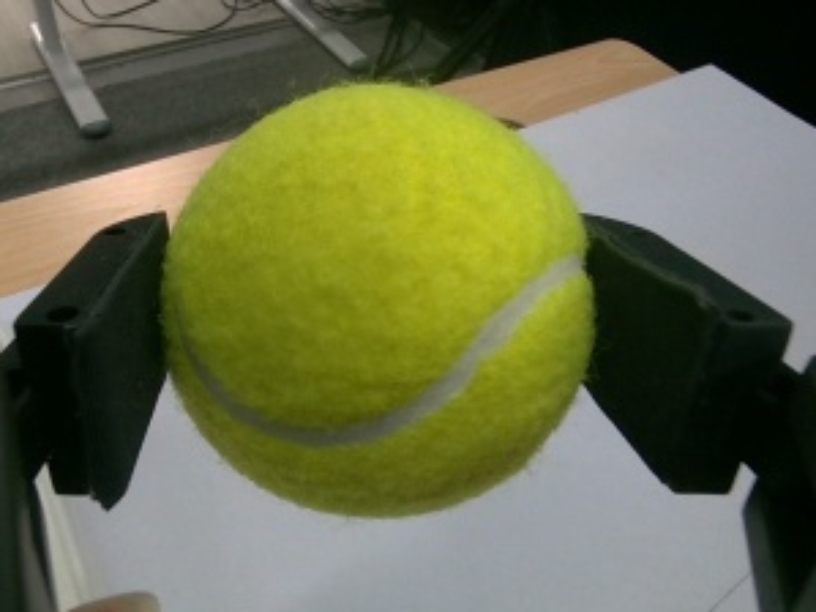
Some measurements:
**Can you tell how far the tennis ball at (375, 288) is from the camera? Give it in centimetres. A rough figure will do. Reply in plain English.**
Relative to the camera, the tennis ball at (375, 288) sits at a depth of 6 centimetres.

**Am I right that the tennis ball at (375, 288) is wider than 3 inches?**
no

